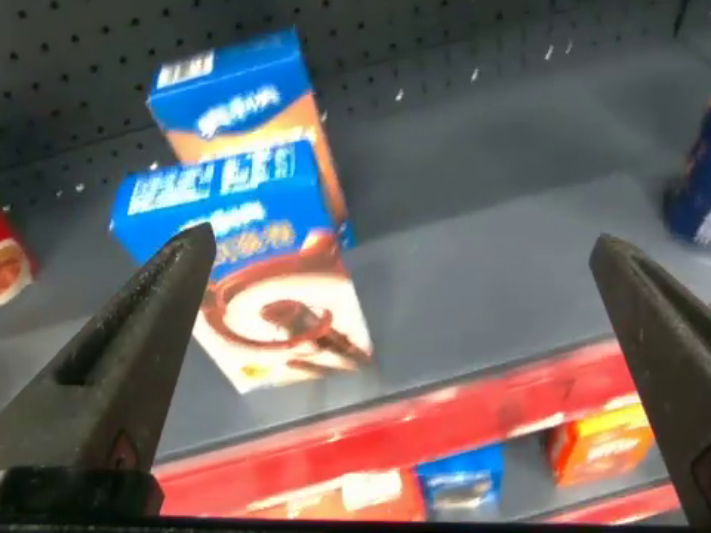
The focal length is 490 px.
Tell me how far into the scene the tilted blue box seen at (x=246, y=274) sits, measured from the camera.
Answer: 22.5 cm.
